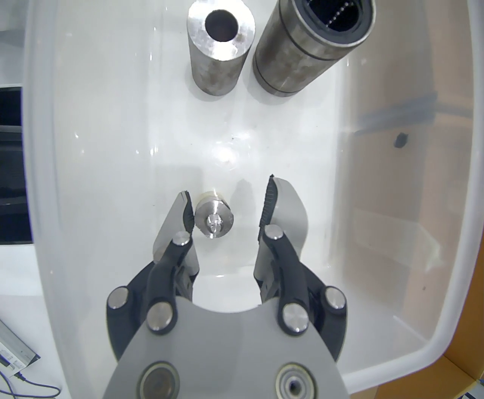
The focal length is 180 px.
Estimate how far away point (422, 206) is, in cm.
10.4
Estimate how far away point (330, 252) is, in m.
0.183
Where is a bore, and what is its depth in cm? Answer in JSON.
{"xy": [221, 25], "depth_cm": 9.9}
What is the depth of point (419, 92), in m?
0.102
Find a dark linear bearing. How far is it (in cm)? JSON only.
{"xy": [315, 40], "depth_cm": 8.4}
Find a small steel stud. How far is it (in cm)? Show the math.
Pixel: (213, 224)
Edge pixels: (198, 201), (228, 231)
Span in the image = √((228 − 198)² + (231 − 201)²) = 42 px
Physical span ≈ 2.7 cm
Depth = focal length × physical span / span in the image = 180 × 2.7 / 42 = 11.6 cm
